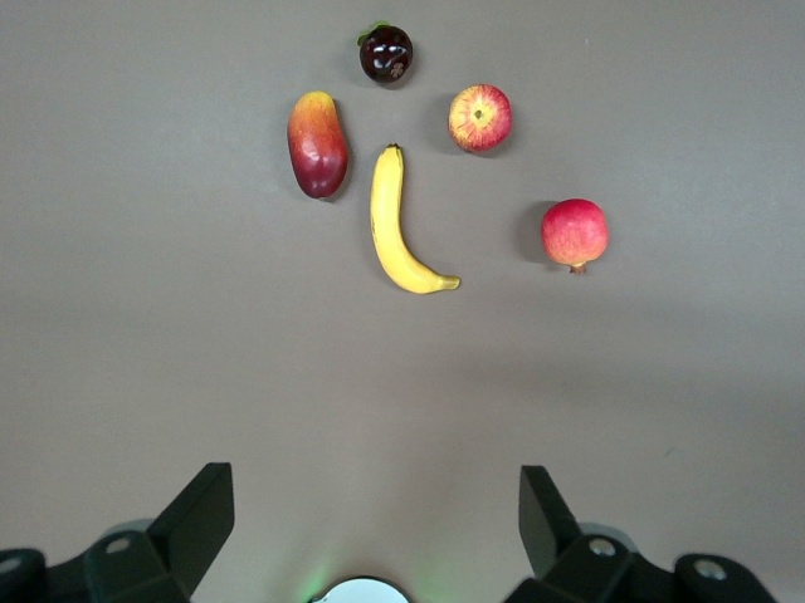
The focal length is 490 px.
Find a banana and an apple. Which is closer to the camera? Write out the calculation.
Banana: at (404, 269), depth ≈ 59.7 cm
Apple: at (479, 122), depth ≈ 53.3 cm
Depths: 53.3 < 59.7
Closer: apple
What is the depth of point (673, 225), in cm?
60.4
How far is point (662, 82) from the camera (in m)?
0.575
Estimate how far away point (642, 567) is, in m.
0.103
